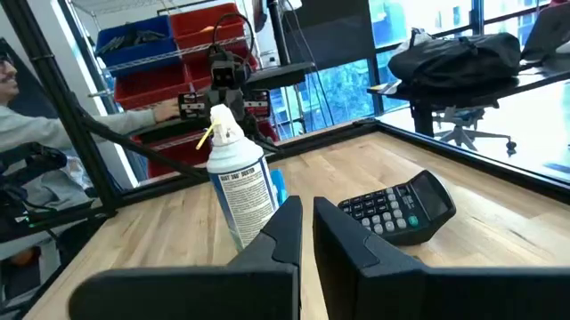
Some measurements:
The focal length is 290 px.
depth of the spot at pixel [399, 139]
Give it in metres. 0.702 metres.
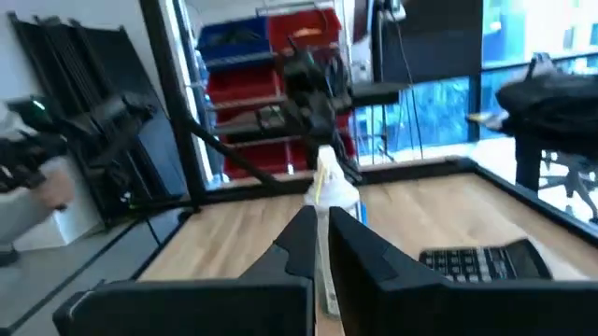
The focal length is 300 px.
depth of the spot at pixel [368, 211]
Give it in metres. 0.652 metres.
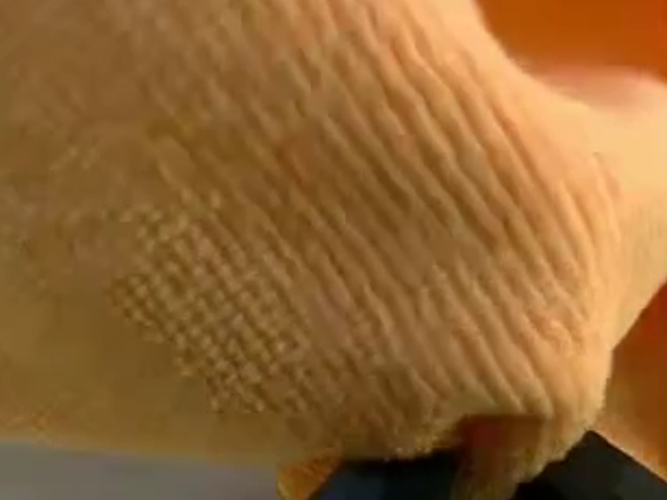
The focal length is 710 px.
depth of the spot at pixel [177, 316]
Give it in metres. 0.083 metres.
